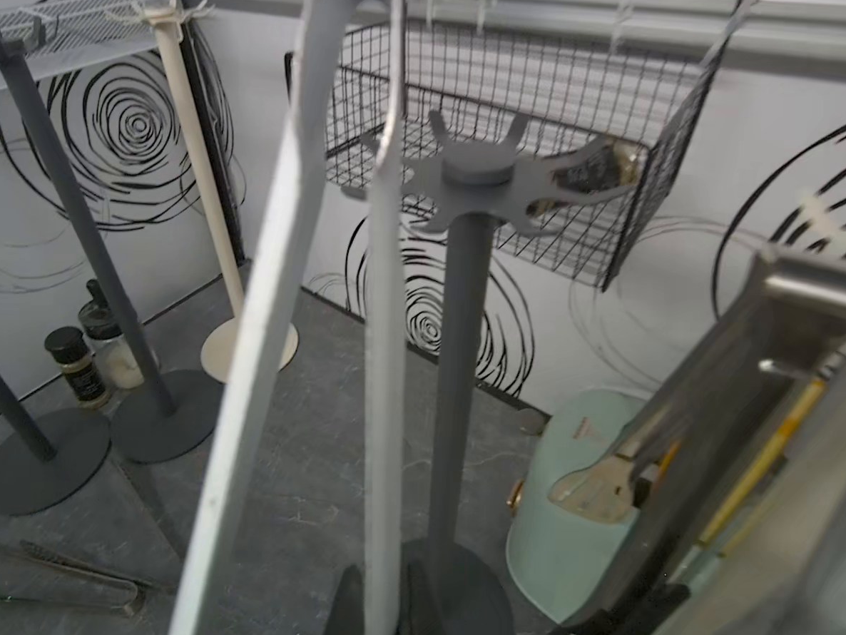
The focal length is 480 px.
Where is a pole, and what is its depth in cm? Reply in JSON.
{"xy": [13, 65], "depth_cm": 36.5}
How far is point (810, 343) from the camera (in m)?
0.125
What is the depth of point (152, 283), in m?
0.818
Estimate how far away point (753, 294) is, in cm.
12.9
